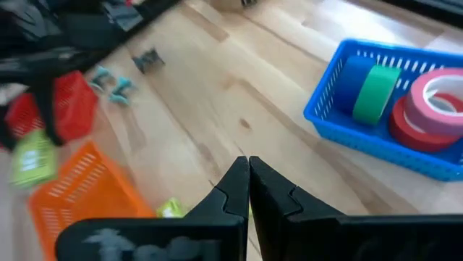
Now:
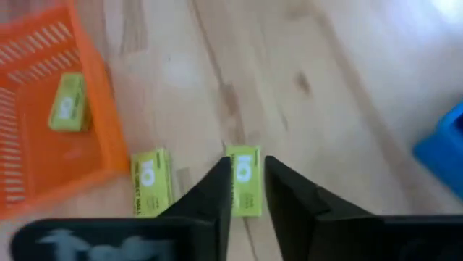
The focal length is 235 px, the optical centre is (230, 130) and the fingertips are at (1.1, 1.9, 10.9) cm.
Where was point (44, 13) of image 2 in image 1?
[78, 152]
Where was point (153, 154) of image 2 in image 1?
[168, 203]
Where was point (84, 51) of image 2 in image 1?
[107, 162]
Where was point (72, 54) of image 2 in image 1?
[100, 167]
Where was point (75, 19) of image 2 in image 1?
[96, 147]
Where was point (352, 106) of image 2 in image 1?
[278, 125]
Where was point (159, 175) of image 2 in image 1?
[175, 213]
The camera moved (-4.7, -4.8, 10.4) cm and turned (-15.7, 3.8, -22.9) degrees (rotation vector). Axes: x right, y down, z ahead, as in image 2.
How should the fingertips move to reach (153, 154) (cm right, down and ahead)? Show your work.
Same point in image 1: (168, 203)
Lens distortion: small
Without the rotation = (168, 203) rotated by (15.7, -3.8, 22.9) degrees = (143, 107)
Disparity in y = 107 - 154 = -47 px
Pixels from centre = 107 - 130 = -23 px
Depth = (focal length * move down - pixels from centre * move ahead) / disparity = (235 * (-4.8) - (-23) * 10.4) / (-47) = (-1128 - (-239.2)) / (-47) = -888.8 / (-47) = 18.9 cm
Right of the camera = (x - centre x) * depth / focal length = (153 - 230) * 18.9 / 235 = -6.2 cm
Down from the camera = (y - centre y) * depth / focal length = (154 - 130) * 18.9 / 235 = 1.9 cm
Offset = (right, down, depth) - fingertips = (-6.2, 1.9, 18.9) - (1.1, 1.9, 10.9) = (-7.3, 0.0, 8.0) cm
Between the fingers? no
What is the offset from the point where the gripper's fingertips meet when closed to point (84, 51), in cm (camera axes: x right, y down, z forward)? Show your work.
Same point in image 1: (107, 162)
Lens distortion: small, but the parallax is too slight for a reliable depth
Estimated depth ~ 17.6 cm
Right of the camera ~ -11.1 cm
Down from the camera ~ -5.9 cm
Offset = (right, down, depth) - fingertips = (-11.1, -5.9, 17.6) - (1.1, 1.9, 10.9) = (-12.2, -7.8, 6.7) cm
Between the fingers? no
